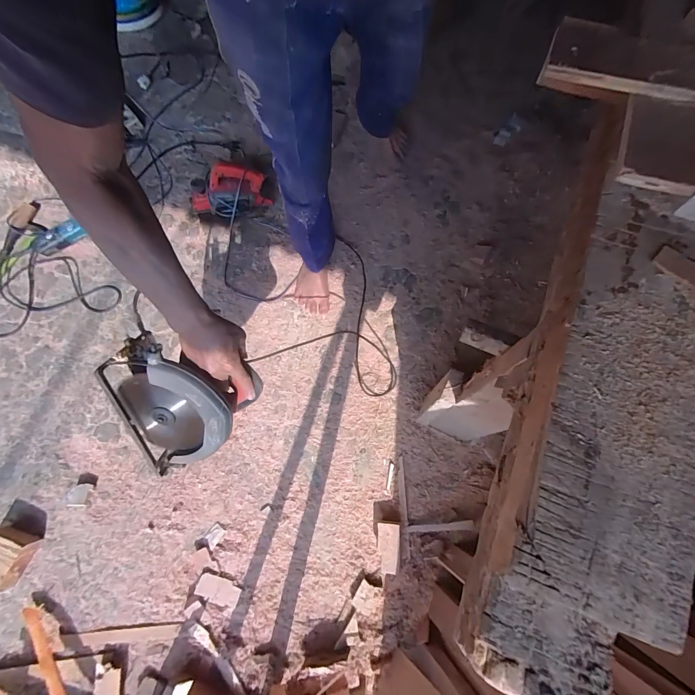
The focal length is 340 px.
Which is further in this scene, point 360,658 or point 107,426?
point 107,426

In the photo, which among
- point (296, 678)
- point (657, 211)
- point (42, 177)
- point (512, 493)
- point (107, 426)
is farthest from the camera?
point (42, 177)

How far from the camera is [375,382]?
3.337 feet

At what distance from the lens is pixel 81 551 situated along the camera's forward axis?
0.88 metres

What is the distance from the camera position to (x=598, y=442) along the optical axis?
0.962 ft

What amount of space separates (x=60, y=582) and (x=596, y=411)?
1.21 meters

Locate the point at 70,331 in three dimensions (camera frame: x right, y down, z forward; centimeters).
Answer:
(-83.4, -4.8, 103.8)

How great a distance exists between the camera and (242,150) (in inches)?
49.42

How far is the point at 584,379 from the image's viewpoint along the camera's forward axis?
310mm

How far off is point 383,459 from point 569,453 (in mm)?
698

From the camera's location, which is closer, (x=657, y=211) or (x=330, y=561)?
(x=657, y=211)

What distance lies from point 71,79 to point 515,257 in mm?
1106

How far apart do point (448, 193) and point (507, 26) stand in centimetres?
77.2

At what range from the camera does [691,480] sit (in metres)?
0.28

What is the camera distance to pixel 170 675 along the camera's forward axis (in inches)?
32.23

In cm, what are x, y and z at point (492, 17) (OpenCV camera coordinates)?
(56.5, -128.4, 134.1)

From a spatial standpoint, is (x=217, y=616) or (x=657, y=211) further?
(x=217, y=616)

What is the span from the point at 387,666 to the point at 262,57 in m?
1.22

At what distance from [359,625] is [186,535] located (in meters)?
0.49

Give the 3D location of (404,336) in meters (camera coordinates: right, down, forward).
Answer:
(0.173, -0.034, 1.055)

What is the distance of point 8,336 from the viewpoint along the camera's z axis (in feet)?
3.40

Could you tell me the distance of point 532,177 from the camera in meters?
1.14

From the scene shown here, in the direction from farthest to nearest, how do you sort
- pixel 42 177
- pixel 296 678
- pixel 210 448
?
pixel 42 177 → pixel 296 678 → pixel 210 448
